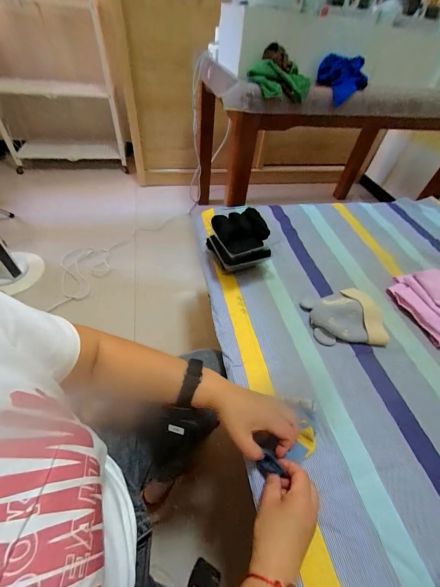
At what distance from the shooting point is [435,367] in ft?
1.635

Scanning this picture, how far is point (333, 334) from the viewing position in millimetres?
520

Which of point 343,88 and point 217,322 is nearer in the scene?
point 217,322

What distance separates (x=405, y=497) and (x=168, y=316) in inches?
51.57

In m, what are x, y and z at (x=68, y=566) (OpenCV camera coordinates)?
(-0.105, 0.189, 0.172)

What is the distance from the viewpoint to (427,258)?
79.3 centimetres

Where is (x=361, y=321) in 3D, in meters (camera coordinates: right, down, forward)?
(0.294, 0.058, 0.518)

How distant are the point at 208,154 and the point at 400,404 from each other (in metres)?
1.547

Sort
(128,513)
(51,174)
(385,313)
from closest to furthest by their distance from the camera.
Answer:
(128,513) < (385,313) < (51,174)

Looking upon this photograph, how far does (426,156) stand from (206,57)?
156.7 centimetres

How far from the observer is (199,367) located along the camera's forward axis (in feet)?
1.244

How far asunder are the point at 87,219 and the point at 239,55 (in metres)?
1.218

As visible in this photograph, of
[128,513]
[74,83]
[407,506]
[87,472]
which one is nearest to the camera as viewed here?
[87,472]

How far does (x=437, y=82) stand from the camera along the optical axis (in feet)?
3.030

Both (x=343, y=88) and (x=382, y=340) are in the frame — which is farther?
(x=343, y=88)

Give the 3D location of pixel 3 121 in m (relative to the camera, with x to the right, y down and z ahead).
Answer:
(-1.351, -1.067, 1.550)

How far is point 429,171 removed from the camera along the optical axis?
1.735 metres

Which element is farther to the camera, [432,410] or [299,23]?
[299,23]

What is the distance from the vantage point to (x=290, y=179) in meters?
2.031

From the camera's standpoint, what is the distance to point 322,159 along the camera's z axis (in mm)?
1920

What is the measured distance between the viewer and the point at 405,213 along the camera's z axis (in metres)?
0.896

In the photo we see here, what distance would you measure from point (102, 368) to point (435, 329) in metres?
0.655

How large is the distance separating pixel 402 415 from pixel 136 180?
2.063m
